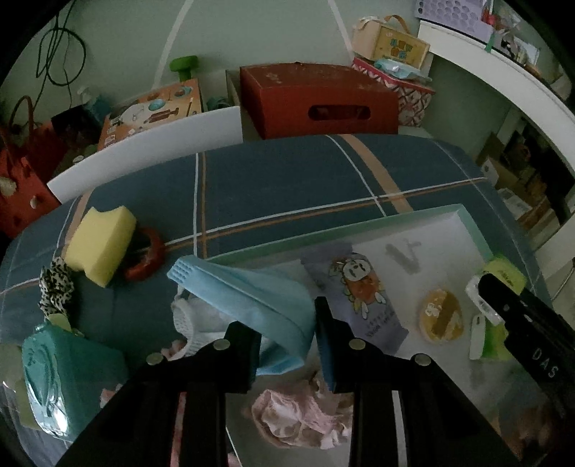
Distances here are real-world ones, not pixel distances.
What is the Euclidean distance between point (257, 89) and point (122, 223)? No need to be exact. 33 centimeters
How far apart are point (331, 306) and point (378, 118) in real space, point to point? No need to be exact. 46 centimeters
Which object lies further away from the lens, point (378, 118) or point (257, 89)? point (378, 118)
